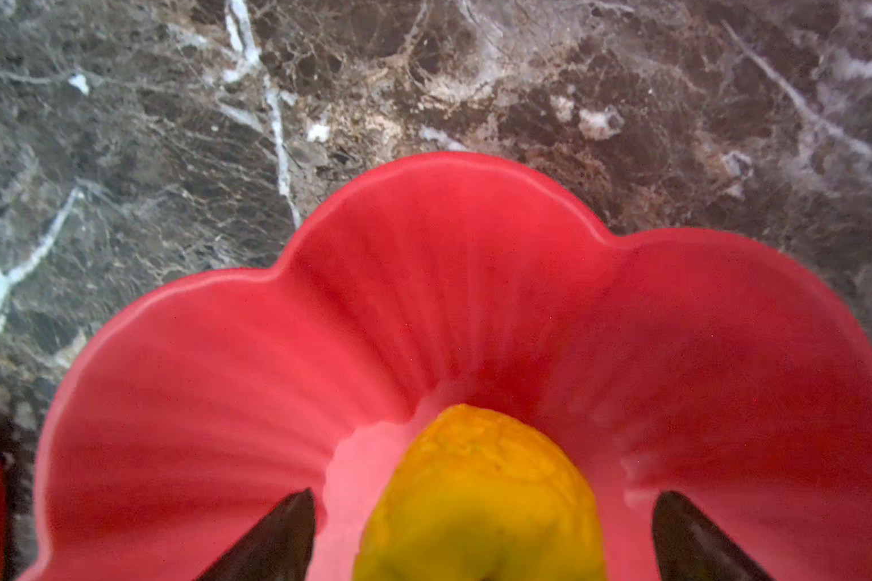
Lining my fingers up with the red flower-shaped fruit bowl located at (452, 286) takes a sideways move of 0.8 cm to the left.
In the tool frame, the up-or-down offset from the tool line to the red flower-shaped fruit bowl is 3.3 cm up.
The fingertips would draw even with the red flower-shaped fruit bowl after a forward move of 4.8 cm.
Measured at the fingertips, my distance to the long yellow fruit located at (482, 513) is 1.6 cm.
